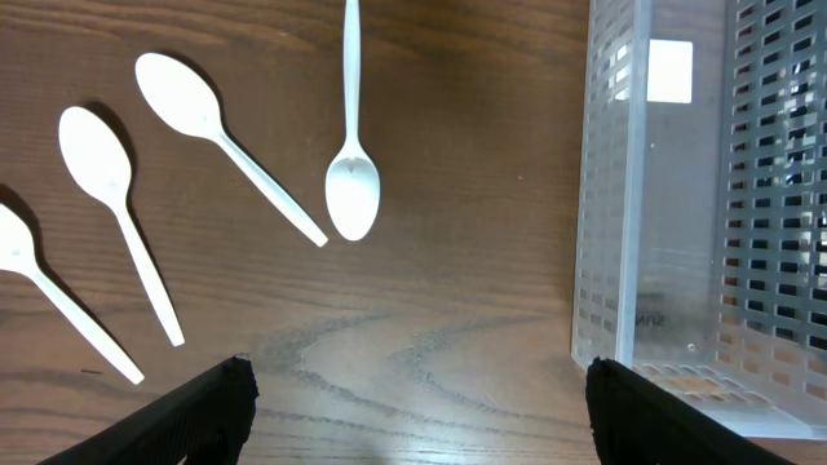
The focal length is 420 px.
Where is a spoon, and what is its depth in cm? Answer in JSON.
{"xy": [178, 96], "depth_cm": 28.2}
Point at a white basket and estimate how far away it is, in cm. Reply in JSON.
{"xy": [702, 282], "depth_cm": 30.7}
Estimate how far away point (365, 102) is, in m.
0.294
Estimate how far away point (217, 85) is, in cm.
28.8
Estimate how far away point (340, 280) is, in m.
0.294
